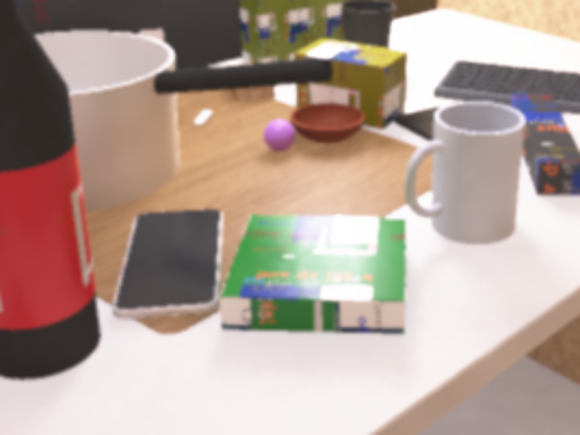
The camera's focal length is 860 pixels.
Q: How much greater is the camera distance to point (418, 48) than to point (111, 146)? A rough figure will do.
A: 457 mm.
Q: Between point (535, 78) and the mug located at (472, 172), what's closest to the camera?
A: The mug located at (472, 172).
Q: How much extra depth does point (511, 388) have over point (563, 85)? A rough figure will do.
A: 463 mm.
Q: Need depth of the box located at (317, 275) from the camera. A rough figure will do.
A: 648 mm.
